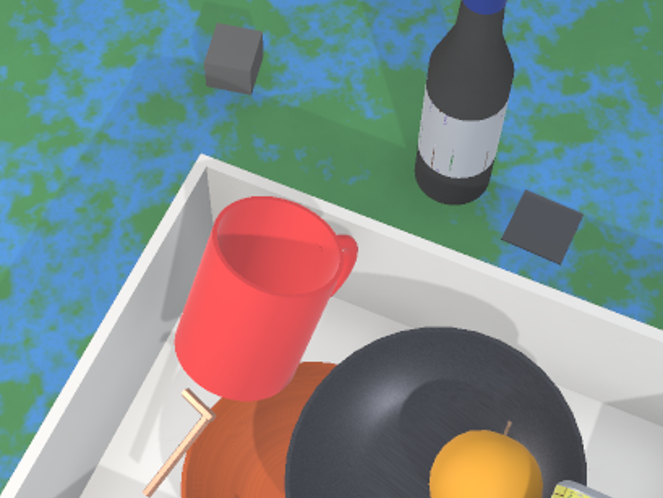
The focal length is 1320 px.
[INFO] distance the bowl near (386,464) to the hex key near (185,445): 13.1 cm
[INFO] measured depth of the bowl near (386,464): 85.4 cm
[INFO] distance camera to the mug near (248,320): 80.5 cm
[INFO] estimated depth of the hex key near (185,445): 86.1 cm
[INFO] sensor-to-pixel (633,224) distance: 101.2 cm
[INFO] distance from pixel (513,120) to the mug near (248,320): 35.1 cm
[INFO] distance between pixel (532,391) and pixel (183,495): 23.2 cm
